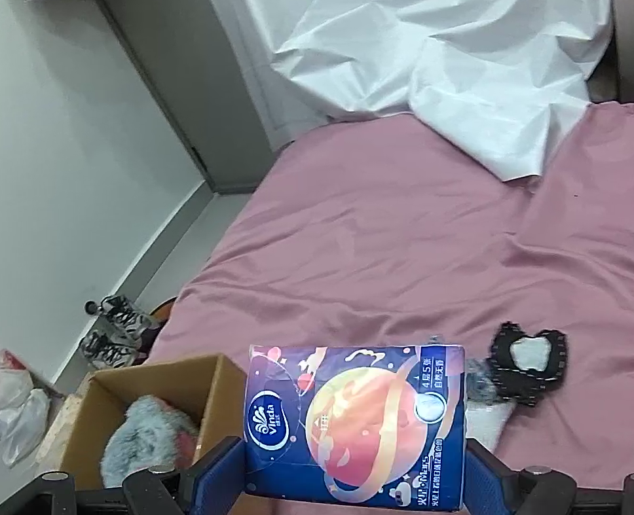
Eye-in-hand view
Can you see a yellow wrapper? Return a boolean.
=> false
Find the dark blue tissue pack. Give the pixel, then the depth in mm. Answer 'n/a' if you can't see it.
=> [357, 421], 122 millimeters
